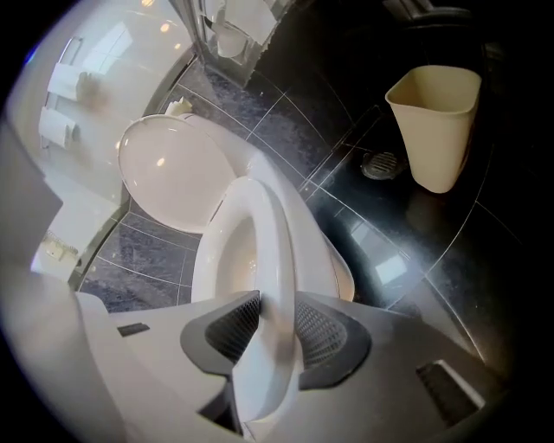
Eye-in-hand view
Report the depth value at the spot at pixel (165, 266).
19.8 in

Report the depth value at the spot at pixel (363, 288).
14.6 in

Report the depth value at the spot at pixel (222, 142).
12.9 in

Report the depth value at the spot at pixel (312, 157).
26.4 in

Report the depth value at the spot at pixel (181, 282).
20.1 in

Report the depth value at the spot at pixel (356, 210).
18.9 in

